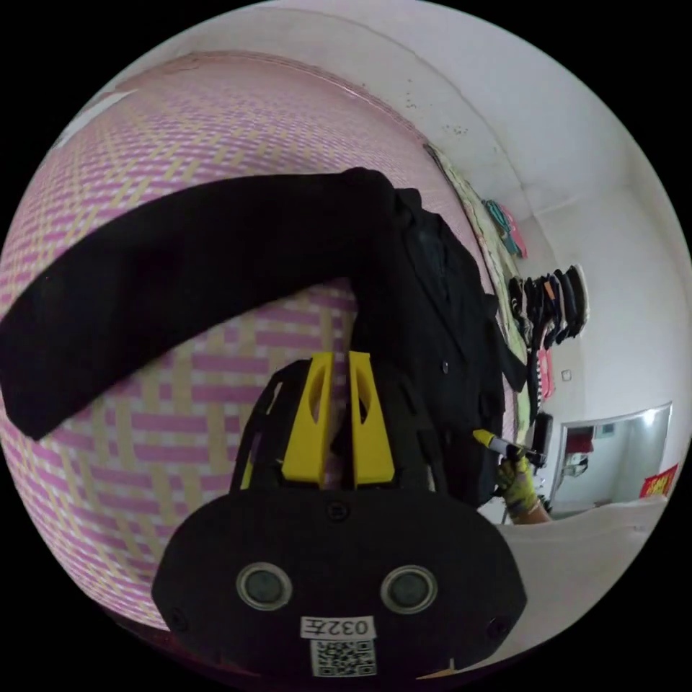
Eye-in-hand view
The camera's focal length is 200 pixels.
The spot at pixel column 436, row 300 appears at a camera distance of 32.1cm.
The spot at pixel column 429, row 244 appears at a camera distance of 35.2cm.
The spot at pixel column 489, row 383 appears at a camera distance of 42.1cm.
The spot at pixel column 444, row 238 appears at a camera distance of 40.4cm.
